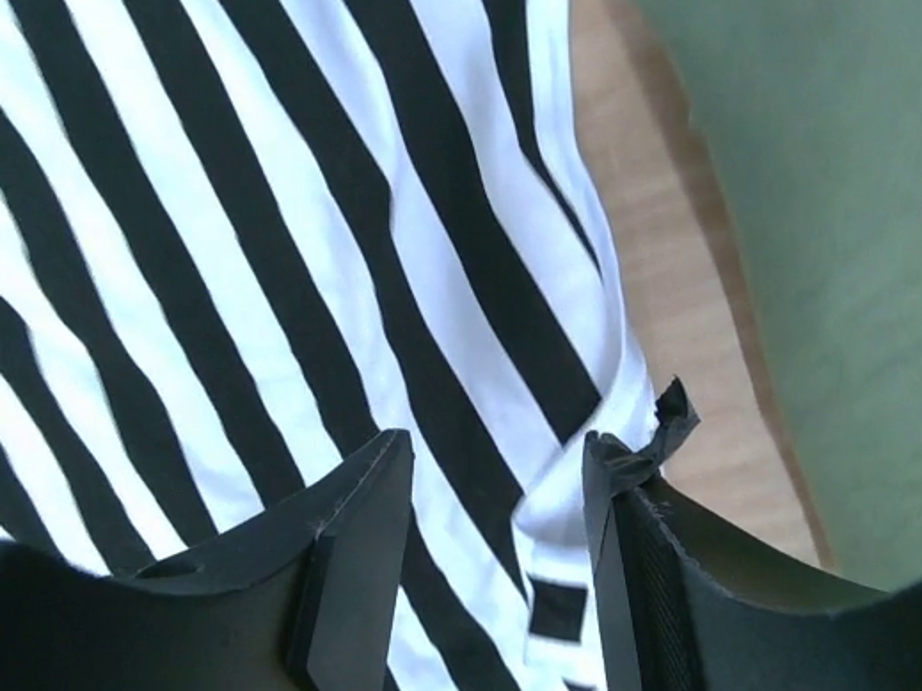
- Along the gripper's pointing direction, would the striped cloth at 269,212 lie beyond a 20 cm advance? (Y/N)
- N
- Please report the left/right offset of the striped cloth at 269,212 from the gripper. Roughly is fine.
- 8 cm to the left
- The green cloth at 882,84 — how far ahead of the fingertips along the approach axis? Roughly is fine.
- ~8 cm
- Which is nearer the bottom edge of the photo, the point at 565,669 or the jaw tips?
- the point at 565,669
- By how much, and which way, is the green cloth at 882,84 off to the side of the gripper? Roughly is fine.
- 9 cm to the right
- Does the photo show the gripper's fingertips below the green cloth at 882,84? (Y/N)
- Y
